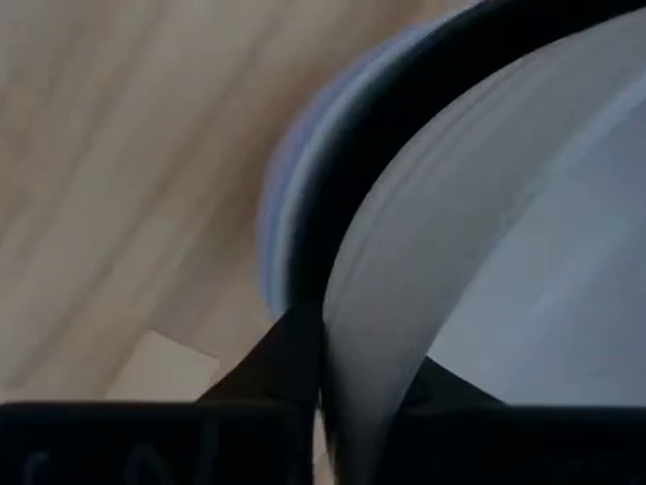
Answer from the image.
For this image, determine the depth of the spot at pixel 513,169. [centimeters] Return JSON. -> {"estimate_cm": 6.7}
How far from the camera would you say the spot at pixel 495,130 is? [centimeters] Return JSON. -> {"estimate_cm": 7.8}
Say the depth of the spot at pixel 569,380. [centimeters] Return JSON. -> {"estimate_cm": 14.6}
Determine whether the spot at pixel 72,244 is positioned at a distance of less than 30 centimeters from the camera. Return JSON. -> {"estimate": true}
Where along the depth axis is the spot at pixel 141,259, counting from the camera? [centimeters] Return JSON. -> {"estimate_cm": 18.6}
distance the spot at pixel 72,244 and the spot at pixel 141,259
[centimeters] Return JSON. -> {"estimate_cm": 2.9}
